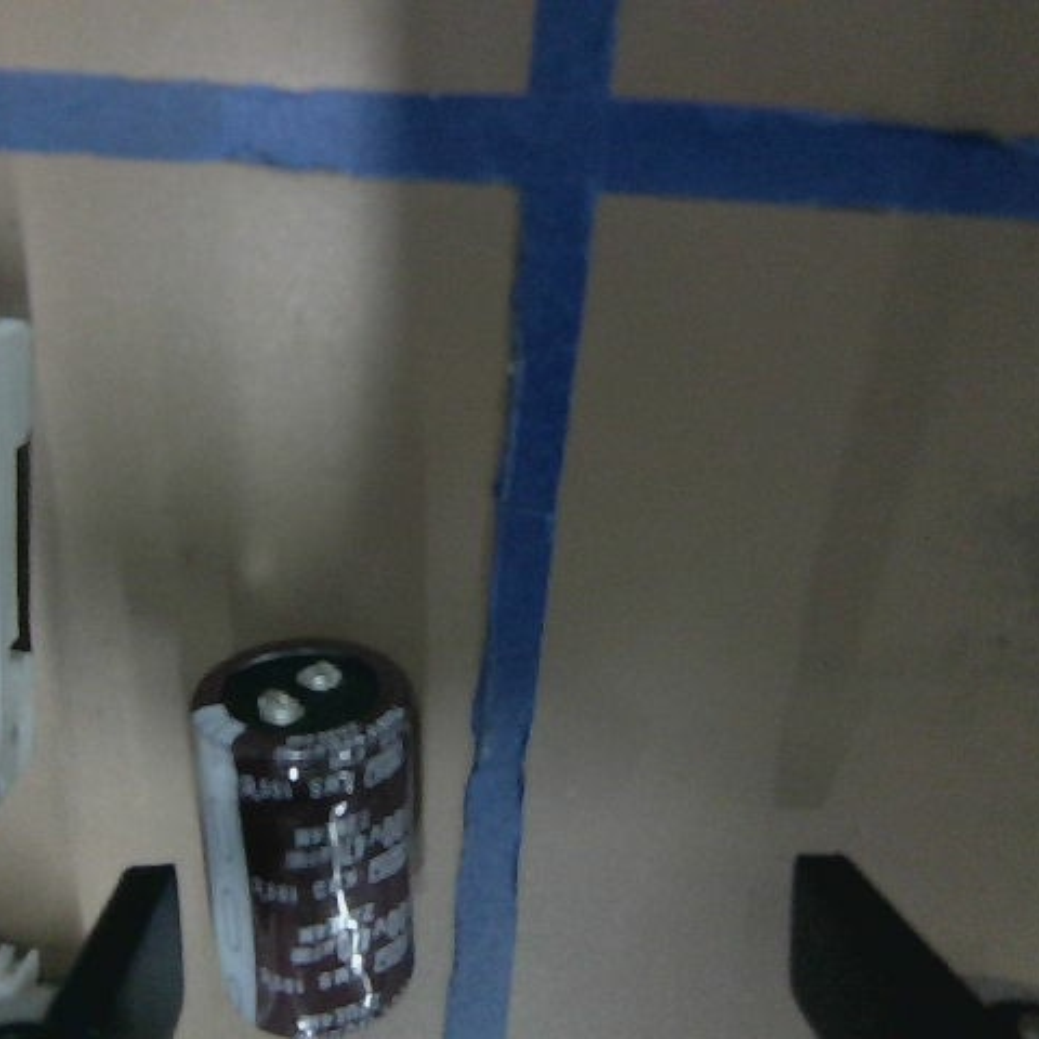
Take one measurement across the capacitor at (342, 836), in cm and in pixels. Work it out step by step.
Physical size ≈ 3.0 cm
Edges: (204, 848), (418, 830)
Size in the image = √((418 - 204)² + (848 - 830)²) = 215 px
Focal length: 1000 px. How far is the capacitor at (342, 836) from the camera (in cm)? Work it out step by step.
Depth = focal length × physical size / size in the image = 1000 × 3.0 / 215 = 14.0 cm
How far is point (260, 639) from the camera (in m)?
0.156
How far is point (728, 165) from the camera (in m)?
0.125
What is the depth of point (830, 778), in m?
0.156
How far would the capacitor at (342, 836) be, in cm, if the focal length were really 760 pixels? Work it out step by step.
Depth = focal length × physical size / size in the image = 760 × 3.0 / 215 = 10.6 cm
